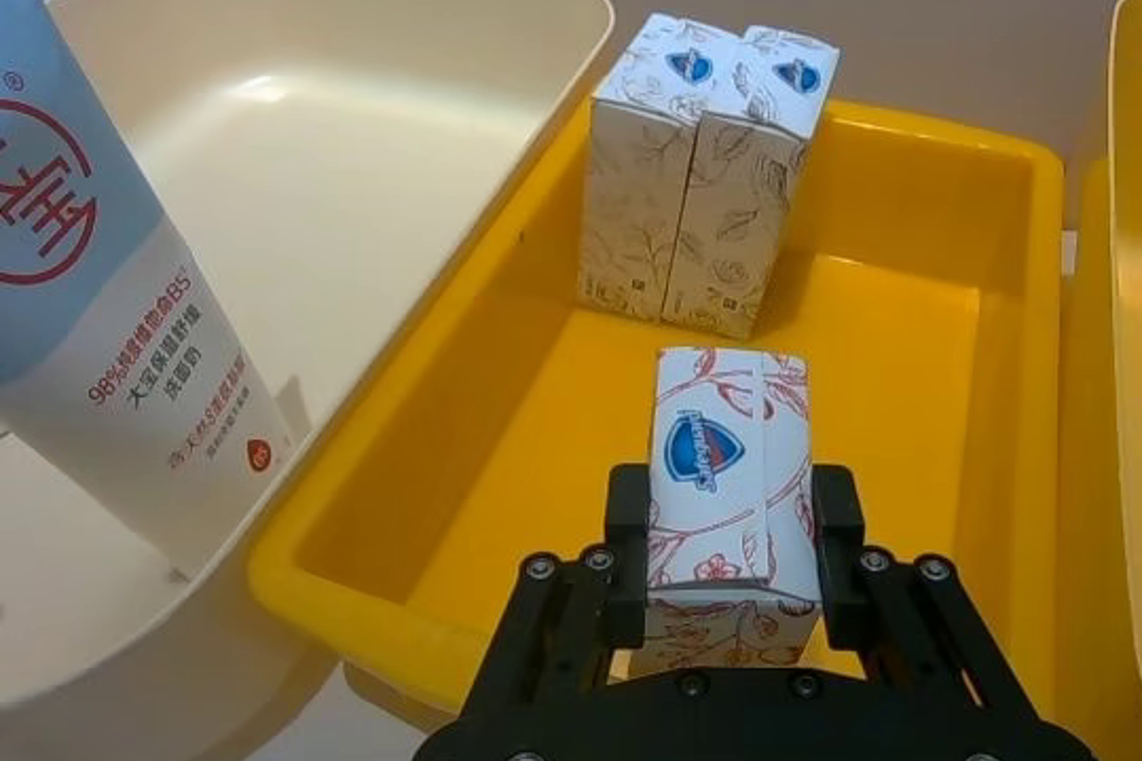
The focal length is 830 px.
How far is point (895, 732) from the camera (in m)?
0.12
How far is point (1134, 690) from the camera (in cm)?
13.1
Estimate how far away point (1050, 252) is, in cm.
26.7
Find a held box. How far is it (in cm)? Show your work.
Position in the image: (726, 425)
Opposite edges: (649, 508), (814, 521)
Apparent span = √((814 - 649)² + (521 - 508)²) = 166 px
True span ≈ 3.2 cm
Distance = focal length · true span / apparent span = 830 · 3.2 / 166 = 16.0 cm
